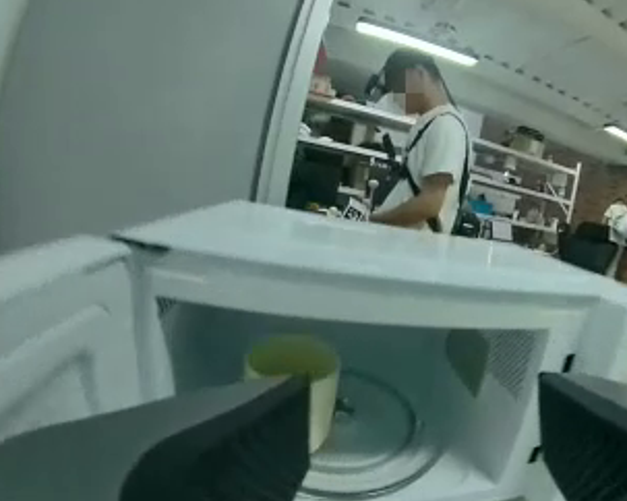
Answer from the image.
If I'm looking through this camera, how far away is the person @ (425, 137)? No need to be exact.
1.00m.
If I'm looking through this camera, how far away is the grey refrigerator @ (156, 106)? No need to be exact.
0.52m.
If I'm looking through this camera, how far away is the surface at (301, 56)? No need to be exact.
0.51m.
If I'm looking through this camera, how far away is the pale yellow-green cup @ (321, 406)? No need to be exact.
0.28m.
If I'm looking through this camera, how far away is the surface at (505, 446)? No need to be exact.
0.24m.
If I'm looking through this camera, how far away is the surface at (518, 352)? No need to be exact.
0.23m.
